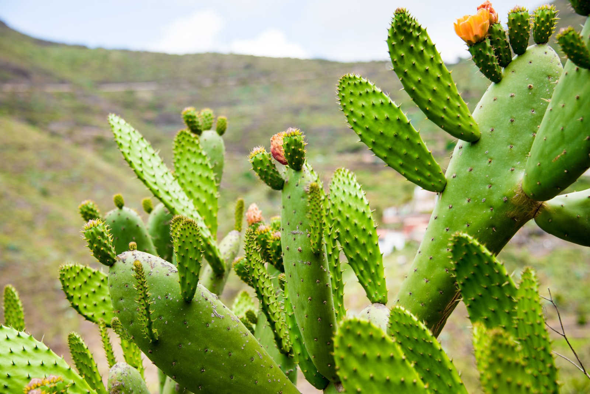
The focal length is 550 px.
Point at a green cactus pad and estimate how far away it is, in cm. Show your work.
Position in the image: (482, 182)
Edges: (419, 319), (546, 45)
Span in the image = √((546 - 419)² + (319 - 45)²) = 302 px
Physical span ≈ 36.0 cm
Depth = focal length · physical span / span in the image = 550 · 36.0 / 302 = 65.6 cm
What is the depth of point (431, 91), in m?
0.661
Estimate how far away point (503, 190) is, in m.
0.636
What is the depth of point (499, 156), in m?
0.647
